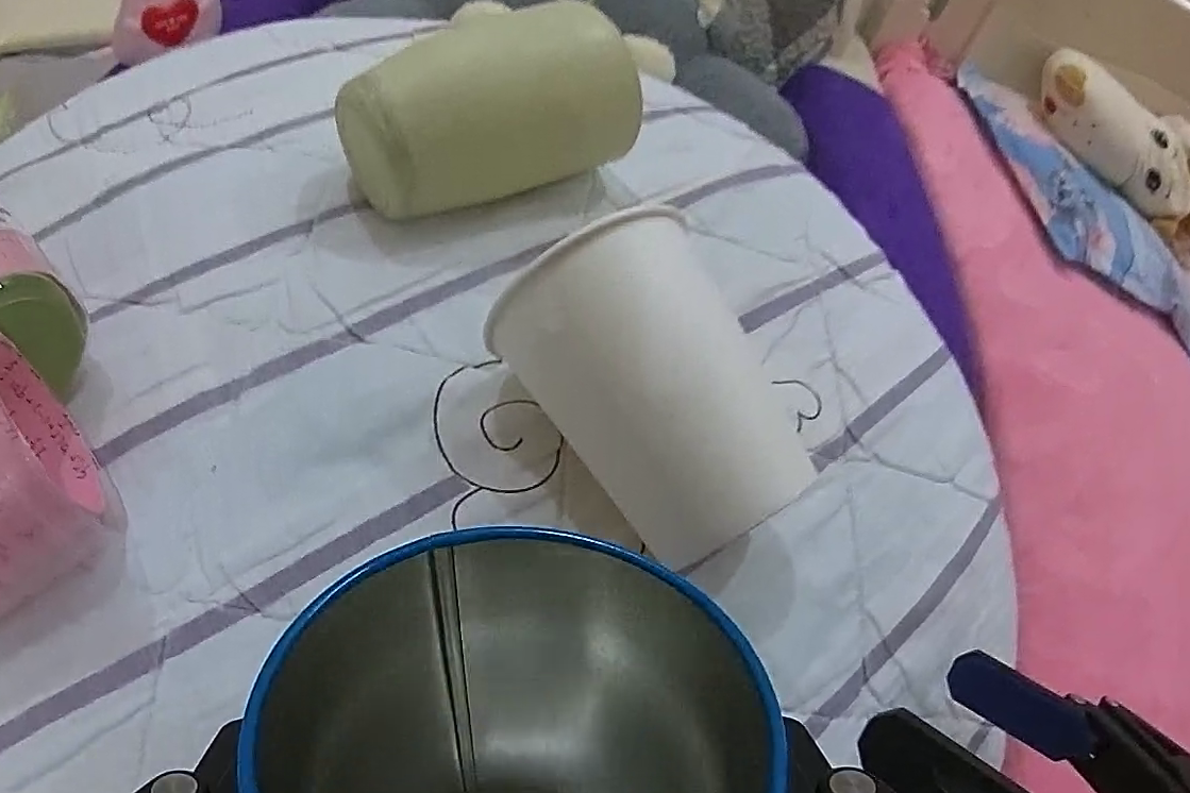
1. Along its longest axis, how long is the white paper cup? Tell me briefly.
Estimated 8.7 cm.
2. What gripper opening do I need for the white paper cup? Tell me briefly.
roughly 5.7 cm
